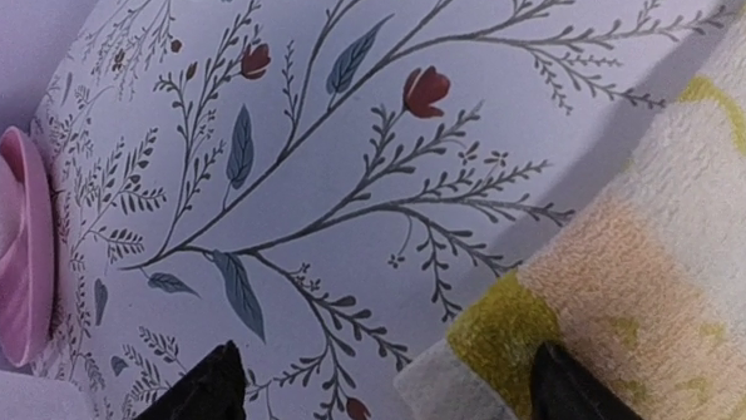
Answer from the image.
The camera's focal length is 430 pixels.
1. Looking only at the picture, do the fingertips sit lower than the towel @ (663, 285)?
Yes.
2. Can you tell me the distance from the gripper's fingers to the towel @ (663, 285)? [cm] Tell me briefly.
Right now, the towel @ (663, 285) is 6.6 cm from the gripper tips.
